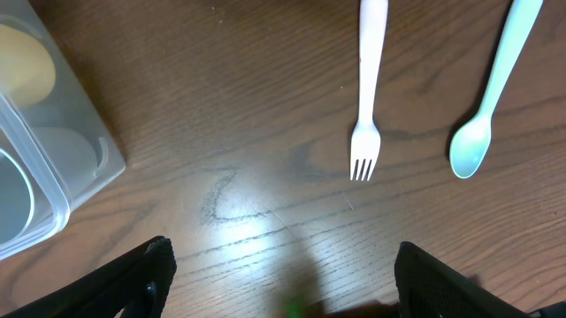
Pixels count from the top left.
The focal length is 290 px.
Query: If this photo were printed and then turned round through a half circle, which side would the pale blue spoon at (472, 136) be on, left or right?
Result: left
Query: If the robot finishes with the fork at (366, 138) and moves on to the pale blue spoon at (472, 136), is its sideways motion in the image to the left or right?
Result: right
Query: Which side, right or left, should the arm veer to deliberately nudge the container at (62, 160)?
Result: left
